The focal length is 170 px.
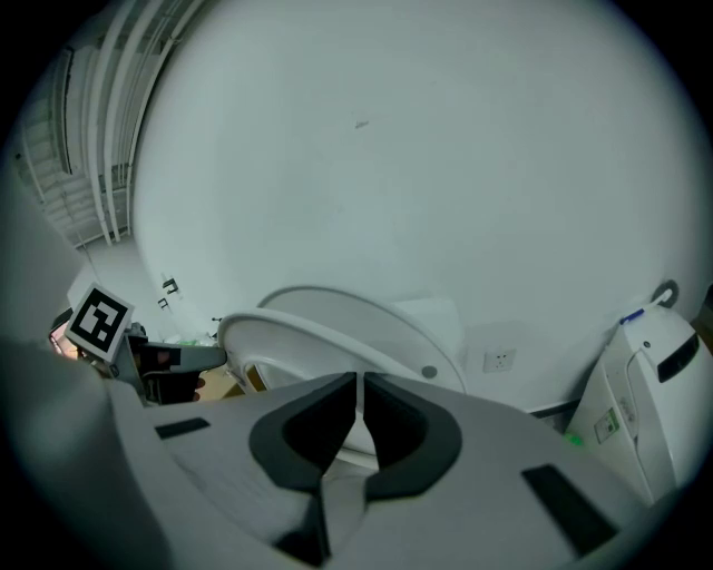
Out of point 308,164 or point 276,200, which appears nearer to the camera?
point 308,164

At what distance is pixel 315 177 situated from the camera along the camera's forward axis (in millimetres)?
315

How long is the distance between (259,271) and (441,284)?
0.52 m

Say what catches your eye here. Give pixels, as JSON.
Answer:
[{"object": "seat", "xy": [280, 332]}]

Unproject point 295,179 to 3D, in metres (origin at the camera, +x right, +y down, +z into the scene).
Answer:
(-0.143, -0.246, 0.329)

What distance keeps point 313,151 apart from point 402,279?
1.098 feet

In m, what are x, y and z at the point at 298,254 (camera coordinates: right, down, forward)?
(-0.157, -0.088, 0.414)

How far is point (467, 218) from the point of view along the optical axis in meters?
0.26

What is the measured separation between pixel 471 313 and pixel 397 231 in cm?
24.7

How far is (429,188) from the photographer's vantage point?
0.859 ft

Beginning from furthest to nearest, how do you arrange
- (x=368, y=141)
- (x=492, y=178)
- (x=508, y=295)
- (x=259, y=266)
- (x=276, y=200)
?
(x=259, y=266) → (x=276, y=200) → (x=508, y=295) → (x=368, y=141) → (x=492, y=178)

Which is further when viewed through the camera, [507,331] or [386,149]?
[507,331]

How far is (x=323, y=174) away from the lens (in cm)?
30.7

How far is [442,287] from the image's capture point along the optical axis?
33.4cm

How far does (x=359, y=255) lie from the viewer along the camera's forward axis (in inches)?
14.21

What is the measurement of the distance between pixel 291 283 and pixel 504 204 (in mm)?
528

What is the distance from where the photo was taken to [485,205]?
240mm

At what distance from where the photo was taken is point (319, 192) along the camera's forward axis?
1.073 feet
